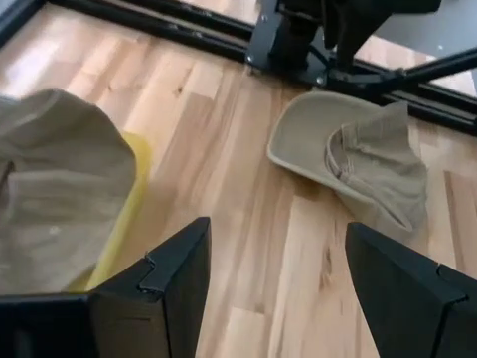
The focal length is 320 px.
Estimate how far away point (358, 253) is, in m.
0.097
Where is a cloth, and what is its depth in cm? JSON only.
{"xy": [44, 177], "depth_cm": 30.8}
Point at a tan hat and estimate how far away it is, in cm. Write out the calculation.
Pixel: (340, 140)
Endpoints: (293, 101), (426, 192)
Size in the image = √((426 - 293)² + (192 - 101)²) = 161 px
Real size ≈ 22.0 cm
Distance from the camera = focal length × real size / size in the image = 320 × 22.0 / 161 = 43.7 cm
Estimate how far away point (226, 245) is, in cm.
35.7
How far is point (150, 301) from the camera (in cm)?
5.7
